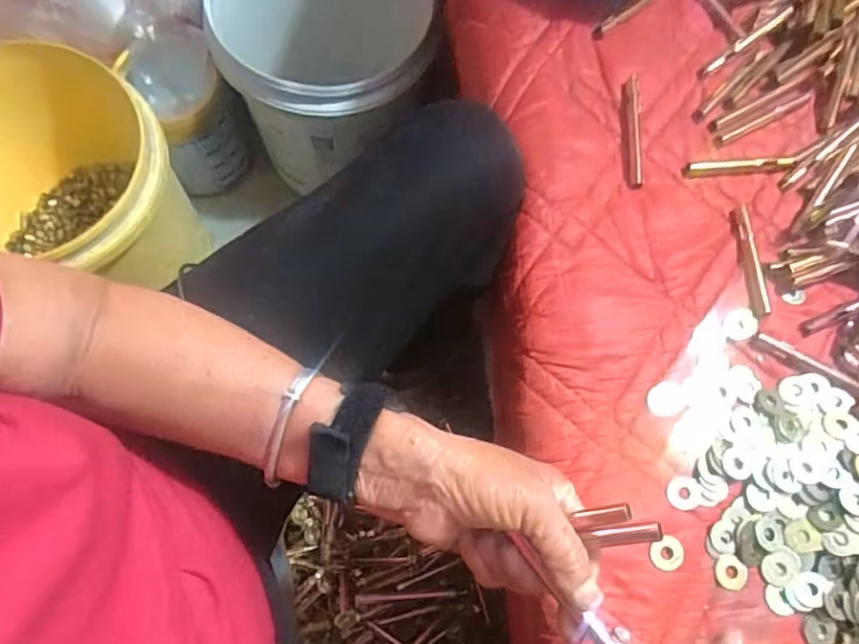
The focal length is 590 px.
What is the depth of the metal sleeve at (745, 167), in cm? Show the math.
Edges: (681, 170), (794, 164)
Real size ≈ 8.7 cm
Size in the image = √((794 − 681)² + (170 − 164)²) = 113 px
Distance = focal length × real size / size in the image = 590 × 8.7 / 113 = 45.4 cm
